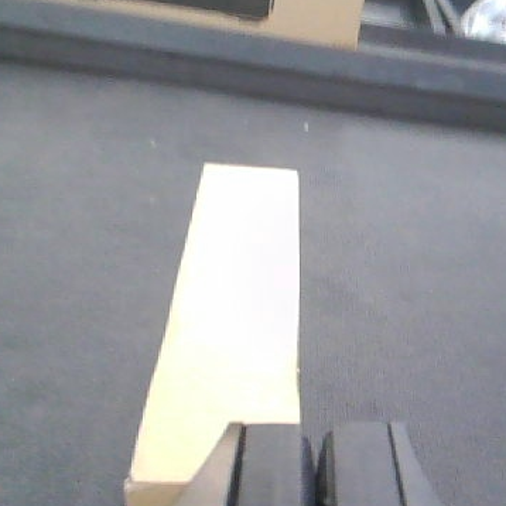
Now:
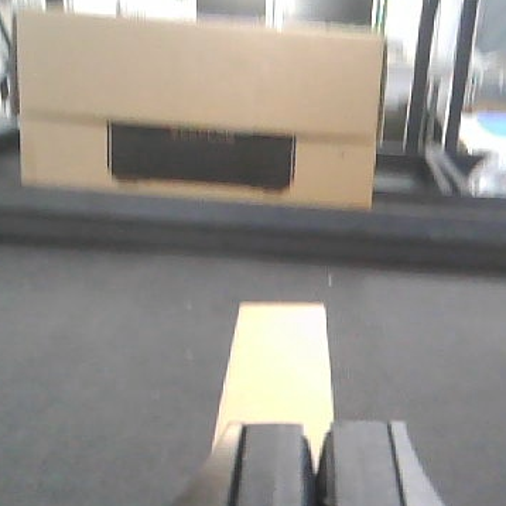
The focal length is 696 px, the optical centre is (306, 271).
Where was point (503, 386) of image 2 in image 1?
[476, 254]
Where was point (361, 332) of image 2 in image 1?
[335, 187]
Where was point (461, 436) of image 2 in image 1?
[428, 304]
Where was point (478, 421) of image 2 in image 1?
[447, 290]
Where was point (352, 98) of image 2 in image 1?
out of view
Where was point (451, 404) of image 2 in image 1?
[421, 271]
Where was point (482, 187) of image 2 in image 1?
[476, 27]
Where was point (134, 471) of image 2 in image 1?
[90, 324]
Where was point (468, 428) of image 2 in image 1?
[436, 297]
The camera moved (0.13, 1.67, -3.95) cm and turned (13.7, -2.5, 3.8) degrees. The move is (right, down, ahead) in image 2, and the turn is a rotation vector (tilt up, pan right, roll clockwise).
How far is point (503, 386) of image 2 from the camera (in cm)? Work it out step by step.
Same point in image 1: (476, 254)
Lens distortion: small
With the camera's turn undone = (476, 254) rotated by (-13.7, 2.5, -3.8) degrees = (517, 411)
Parallax in y = 411 - 386 = 25 px
Pixels from centre = 411 - 271 = 140 px
Depth = (focal length * move down - pixels from centre * move ahead) / parallax = (696 * 1.67 - 140 * (-3.95)) / 25 = (1162.32 - (-553)) / 25 = 1715.32 / 25 = 68.6 cm
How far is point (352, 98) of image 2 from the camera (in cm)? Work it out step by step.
Same point in image 1: out of view, so can't triangulate
Estimated depth: about 90.7 cm
